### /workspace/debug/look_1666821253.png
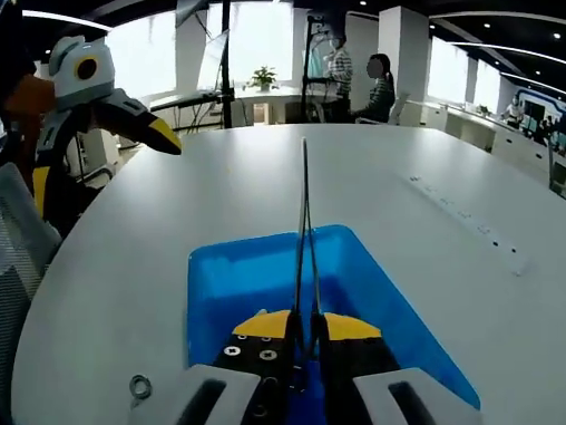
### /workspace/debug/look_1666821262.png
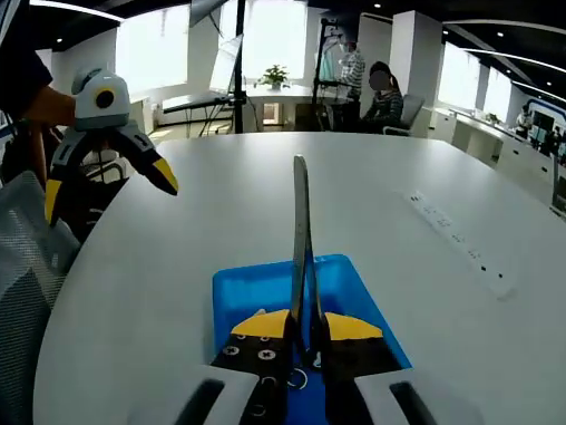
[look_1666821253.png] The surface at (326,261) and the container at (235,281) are 0.08 m apart.
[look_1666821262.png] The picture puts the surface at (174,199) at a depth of 0.39 m.
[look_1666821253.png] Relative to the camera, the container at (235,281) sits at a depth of 0.18 m.
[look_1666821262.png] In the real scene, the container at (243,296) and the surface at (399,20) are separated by 4.89 m, point to point.
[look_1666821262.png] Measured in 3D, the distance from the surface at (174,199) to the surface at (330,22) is 1.92 m.
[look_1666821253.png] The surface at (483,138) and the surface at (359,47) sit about 2.88 m from each other.
